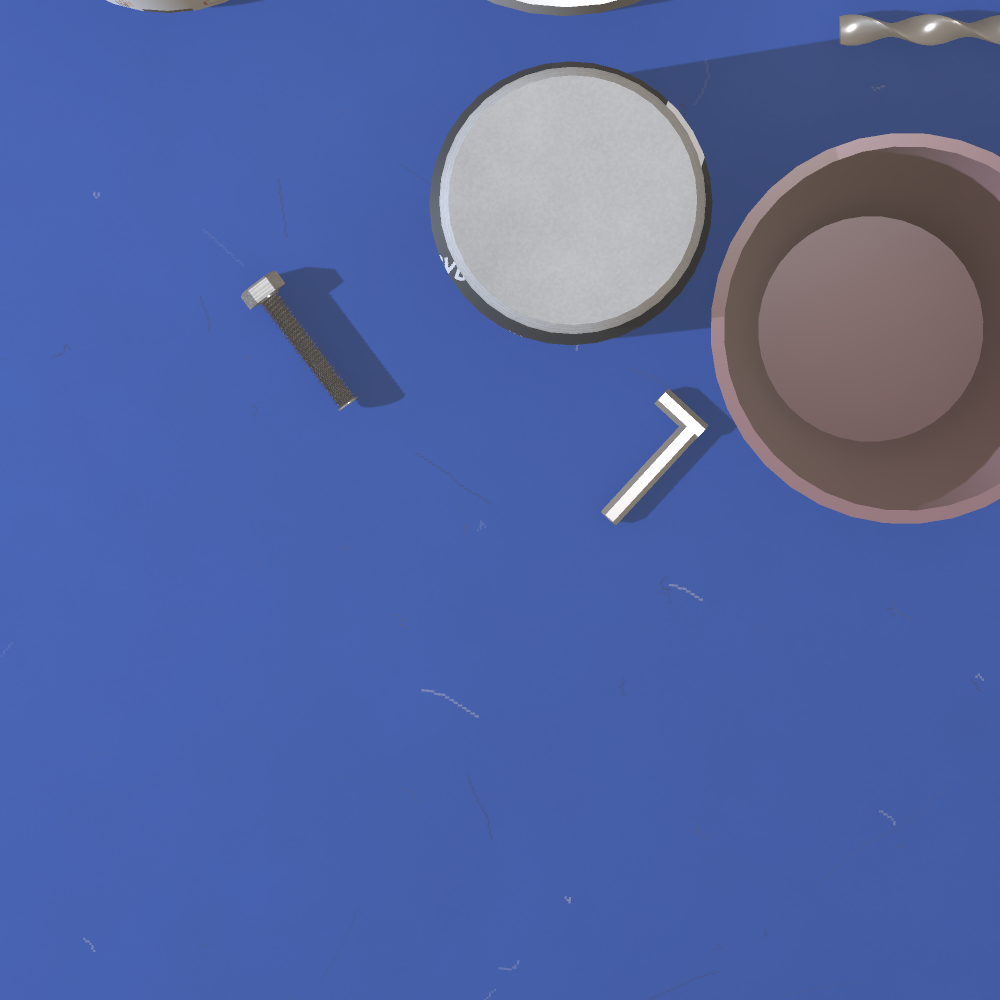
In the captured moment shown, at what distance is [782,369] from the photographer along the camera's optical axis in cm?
87.1

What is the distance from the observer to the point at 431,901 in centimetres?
88.1

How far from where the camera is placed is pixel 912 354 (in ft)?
2.857

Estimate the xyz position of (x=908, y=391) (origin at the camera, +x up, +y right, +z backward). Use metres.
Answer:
(0.027, 0.100, -0.871)

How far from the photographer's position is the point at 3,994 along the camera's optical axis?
0.882 meters

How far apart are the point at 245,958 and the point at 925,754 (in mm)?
176

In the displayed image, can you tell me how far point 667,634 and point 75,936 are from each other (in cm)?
16.5

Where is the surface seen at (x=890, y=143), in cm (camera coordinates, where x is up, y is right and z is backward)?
(8.0, 8.7, -79.3)

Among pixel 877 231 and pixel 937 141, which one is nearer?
pixel 937 141

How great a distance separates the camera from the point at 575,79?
2.548 ft

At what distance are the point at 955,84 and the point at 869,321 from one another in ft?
0.203

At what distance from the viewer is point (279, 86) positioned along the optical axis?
87.2cm

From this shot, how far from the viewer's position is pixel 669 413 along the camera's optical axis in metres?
0.872

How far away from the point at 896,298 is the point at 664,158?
0.114m

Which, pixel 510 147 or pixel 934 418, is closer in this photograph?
pixel 510 147

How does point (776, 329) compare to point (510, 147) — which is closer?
point (510, 147)

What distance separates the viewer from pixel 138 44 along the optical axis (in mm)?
871
